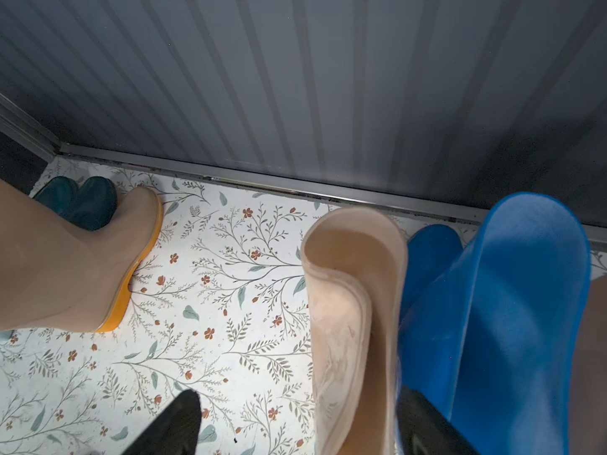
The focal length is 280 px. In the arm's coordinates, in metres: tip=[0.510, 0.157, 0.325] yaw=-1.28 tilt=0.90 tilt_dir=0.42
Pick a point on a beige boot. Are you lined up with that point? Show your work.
Beige boot: at (9, 269)
Spot straight below the gripper: (340, 390)
Error right in the image ≈ -0.354 m
Error up in the image ≈ 0.111 m
Image right, in the arm's axes = (cos(yaw), sin(yaw)) = (cos(-1.28), sin(-1.28)) = (0.287, -0.958)
Image up, in the arm's axes = (-sin(yaw), cos(yaw)) = (0.958, 0.287)
Move = error right × image right + error up × image up = -0.354 × (0.287, -0.958) + 0.111 × (0.958, 0.287) = (0.005, 0.371) m
New position = tip + move = (0.510, 0.157) + (0.005, 0.371) = (0.515, 0.528) m
Distance to move = √(0.005² + 0.371²) = 0.371 m
Lined up (within 0.02 m)? 0.371 ≥ 0.02, so no
